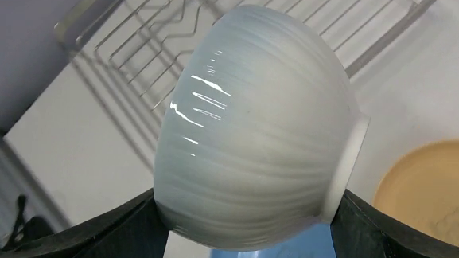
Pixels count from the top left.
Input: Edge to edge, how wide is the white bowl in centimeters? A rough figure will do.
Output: 7 cm
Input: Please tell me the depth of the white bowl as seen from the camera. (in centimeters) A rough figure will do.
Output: 10 cm
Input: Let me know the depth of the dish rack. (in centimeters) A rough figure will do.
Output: 50 cm
